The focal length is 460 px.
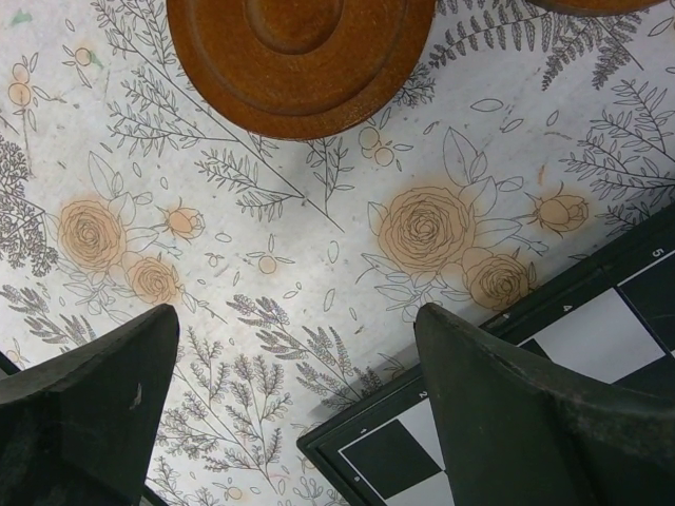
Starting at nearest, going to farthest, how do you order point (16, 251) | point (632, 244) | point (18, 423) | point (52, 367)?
1. point (18, 423)
2. point (52, 367)
3. point (632, 244)
4. point (16, 251)

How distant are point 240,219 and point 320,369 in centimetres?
8.7

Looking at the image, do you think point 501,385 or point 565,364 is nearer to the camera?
point 501,385

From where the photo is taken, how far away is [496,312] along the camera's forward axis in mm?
217

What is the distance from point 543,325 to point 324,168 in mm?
115

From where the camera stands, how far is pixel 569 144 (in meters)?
0.194

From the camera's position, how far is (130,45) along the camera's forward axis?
0.203m

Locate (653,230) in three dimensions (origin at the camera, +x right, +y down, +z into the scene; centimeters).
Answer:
(11.8, -0.8, 18.0)

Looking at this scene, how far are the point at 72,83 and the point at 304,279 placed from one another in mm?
148

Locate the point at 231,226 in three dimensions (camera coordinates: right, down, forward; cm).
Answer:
(-5.2, -1.3, 22.1)

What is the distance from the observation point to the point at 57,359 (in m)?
0.092

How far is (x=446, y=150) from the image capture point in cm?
20.0

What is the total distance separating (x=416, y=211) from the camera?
209mm

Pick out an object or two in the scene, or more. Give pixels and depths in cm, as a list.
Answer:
- chessboard [649,316]: 18.9 cm
- floral cloth [112,157]: 21.8 cm

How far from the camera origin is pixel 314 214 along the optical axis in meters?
0.215

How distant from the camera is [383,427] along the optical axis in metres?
0.219

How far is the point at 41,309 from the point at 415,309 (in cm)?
21.0

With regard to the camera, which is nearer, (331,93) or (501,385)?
(501,385)
